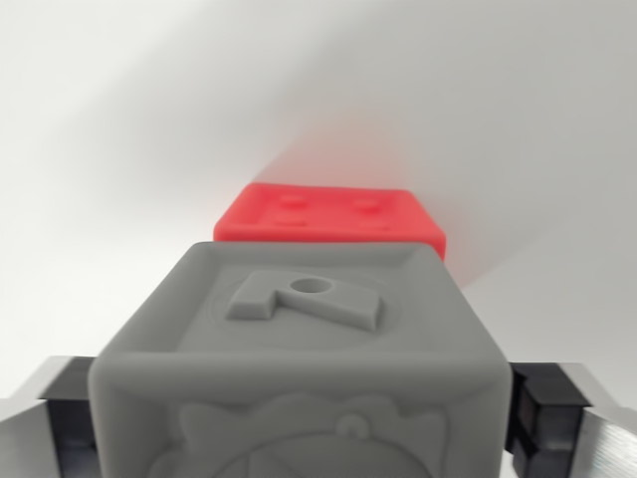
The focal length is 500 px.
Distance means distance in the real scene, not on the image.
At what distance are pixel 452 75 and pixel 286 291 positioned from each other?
0.101 metres

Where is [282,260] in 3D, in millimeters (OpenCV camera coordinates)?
(-9, 4, 104)

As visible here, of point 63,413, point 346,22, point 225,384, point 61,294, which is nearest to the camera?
point 225,384

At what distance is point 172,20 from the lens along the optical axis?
151 mm

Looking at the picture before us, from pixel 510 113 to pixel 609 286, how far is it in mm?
71

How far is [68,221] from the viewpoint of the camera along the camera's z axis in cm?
16.9

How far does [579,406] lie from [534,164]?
0.094 metres

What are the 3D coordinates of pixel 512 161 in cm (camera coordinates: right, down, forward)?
(6.0, -2.5, 16.3)

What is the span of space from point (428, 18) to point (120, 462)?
139 mm

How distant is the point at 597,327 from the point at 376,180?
95 millimetres

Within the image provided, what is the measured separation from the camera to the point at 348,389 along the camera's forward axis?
0.067 metres

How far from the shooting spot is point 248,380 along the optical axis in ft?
0.218

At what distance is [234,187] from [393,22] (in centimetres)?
7.1

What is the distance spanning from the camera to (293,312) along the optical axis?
8.5 cm

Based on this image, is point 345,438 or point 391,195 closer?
point 345,438

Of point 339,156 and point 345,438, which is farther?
point 339,156

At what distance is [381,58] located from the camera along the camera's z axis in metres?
0.154

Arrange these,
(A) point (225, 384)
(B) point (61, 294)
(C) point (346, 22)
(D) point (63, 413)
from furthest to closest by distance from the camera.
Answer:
(B) point (61, 294)
(C) point (346, 22)
(D) point (63, 413)
(A) point (225, 384)

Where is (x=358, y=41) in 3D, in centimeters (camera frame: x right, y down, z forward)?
(1.0, -6.0, 15.2)

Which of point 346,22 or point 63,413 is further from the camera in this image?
point 346,22

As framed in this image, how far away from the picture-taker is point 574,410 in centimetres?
8.8

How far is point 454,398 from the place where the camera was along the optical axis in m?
0.069

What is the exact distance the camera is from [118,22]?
0.495 feet
